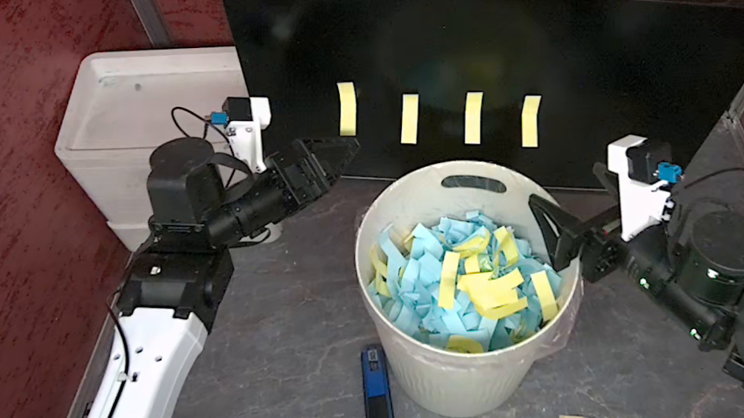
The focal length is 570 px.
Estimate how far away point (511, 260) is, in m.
0.749
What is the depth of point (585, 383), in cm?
86.2
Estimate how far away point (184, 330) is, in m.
0.482
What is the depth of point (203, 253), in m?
0.554
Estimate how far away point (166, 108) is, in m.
0.634
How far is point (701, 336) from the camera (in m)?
0.484
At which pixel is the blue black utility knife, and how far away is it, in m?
(376, 379), 0.830 m
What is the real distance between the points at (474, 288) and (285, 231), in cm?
45.0
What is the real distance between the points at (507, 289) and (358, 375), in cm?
30.7
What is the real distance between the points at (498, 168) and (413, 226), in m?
0.154
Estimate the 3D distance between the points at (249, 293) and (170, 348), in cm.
49.6
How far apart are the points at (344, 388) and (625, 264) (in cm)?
51.0
